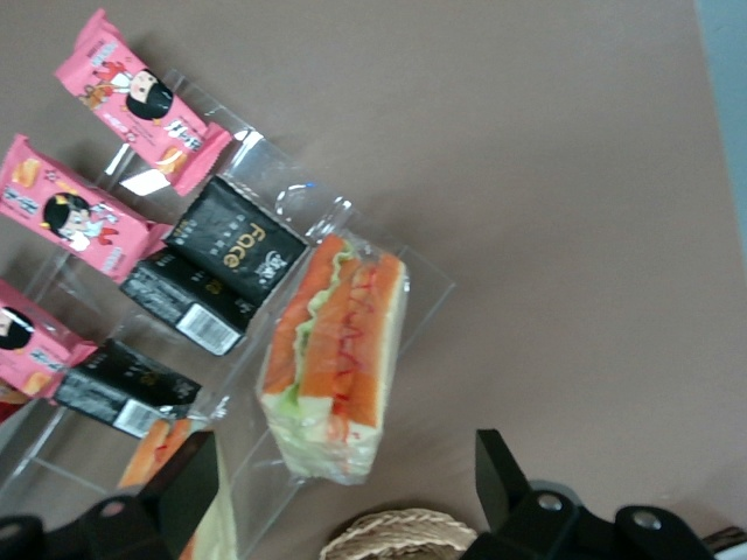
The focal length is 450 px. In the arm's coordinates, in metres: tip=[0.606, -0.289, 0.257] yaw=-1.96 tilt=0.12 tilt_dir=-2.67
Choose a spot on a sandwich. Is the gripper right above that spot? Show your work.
Sandwich: at (330, 358)
Spot straight below the gripper: (349, 423)
Error right in the image ≈ -0.006 m
Error up in the image ≈ 0.019 m
Image right, in the arm's axes = (cos(yaw), sin(yaw)) = (cos(-1.96), sin(-1.96)) = (-0.379, -0.925)
Image up, in the arm's axes = (-sin(yaw), cos(yaw)) = (0.925, -0.379)
Move = error right * image right + error up * image up = -0.006 * (-0.379, -0.925) + 0.019 * (0.925, -0.379) = (0.020, -0.002) m
Target = tip + move = (0.606, -0.289) + (0.020, -0.002) = (0.626, -0.291) m
Length of the move = sqrt(0.020^2 + (-0.002)^2) = 0.02010 m
Lined up (within 0.02 m)? 0.02010 >= 0.02, so no
